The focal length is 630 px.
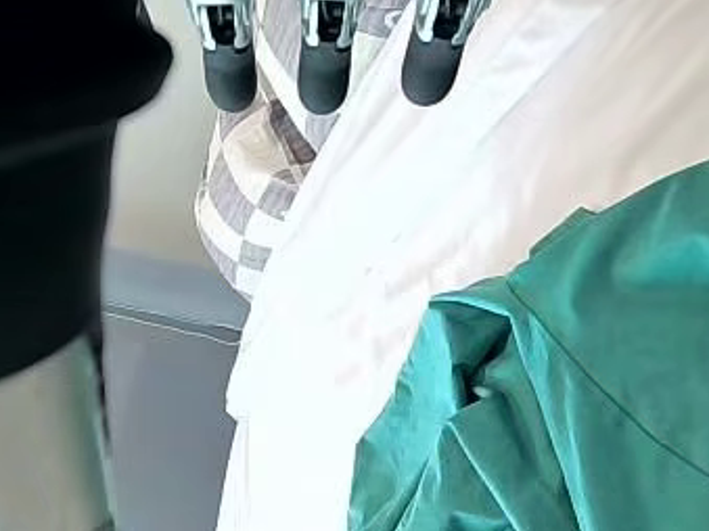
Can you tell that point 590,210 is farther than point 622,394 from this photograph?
Yes

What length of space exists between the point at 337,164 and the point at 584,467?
0.453m

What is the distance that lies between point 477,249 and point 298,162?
37.6 cm

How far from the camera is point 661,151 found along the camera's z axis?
1.132ft

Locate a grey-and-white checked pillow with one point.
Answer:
(262, 185)

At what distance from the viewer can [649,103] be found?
0.363 meters

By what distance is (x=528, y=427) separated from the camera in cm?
32.2

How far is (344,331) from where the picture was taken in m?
0.661

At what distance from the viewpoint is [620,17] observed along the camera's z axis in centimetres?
40.3

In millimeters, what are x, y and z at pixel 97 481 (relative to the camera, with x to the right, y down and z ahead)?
(-31, 26, 73)

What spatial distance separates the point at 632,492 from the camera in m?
0.252

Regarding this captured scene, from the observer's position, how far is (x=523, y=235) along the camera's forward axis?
0.429 meters

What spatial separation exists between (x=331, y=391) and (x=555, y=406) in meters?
0.386

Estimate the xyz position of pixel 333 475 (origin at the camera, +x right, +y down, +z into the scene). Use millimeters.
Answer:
(-20, 193, 586)

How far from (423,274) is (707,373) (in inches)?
11.47

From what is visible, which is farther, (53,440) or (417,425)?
(417,425)

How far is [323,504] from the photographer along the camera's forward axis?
1.928ft

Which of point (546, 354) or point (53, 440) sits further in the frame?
point (546, 354)
